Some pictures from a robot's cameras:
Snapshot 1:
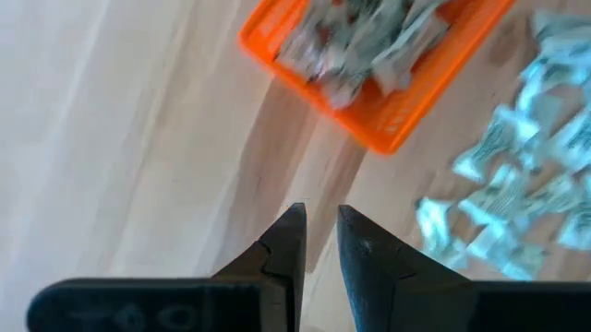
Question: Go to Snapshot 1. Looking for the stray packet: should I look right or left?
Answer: right

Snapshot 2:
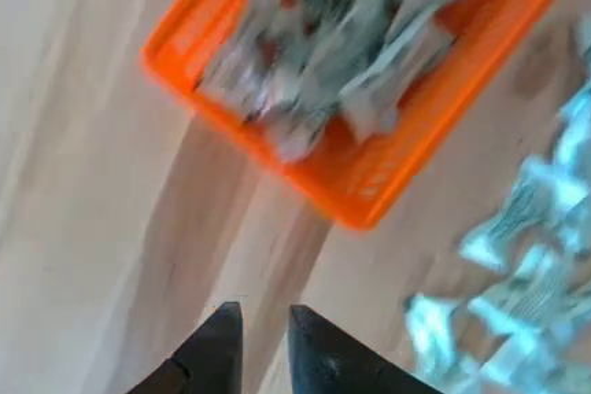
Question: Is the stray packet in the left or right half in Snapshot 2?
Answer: right

